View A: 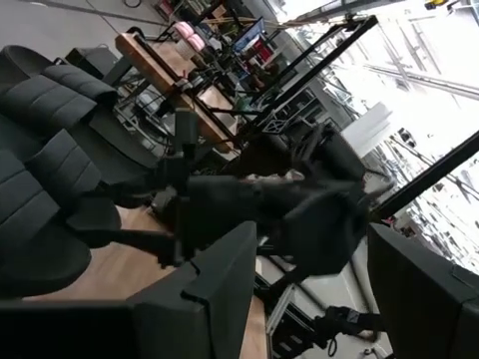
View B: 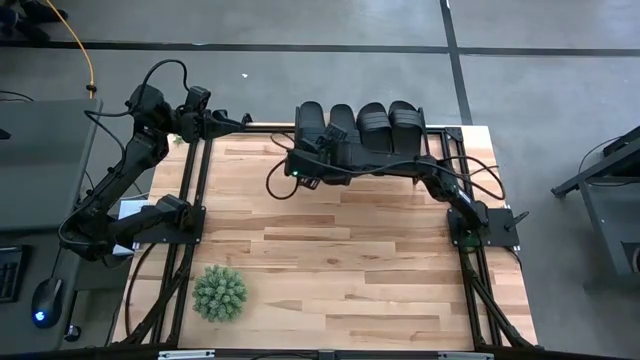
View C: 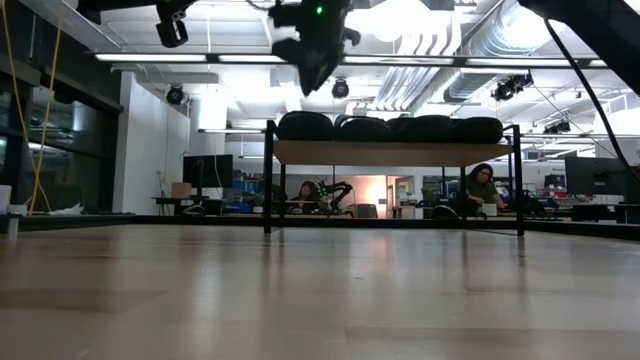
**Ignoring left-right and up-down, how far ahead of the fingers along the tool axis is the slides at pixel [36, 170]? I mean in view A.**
approx. 7.6 inches

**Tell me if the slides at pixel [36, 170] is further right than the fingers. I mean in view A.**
nope

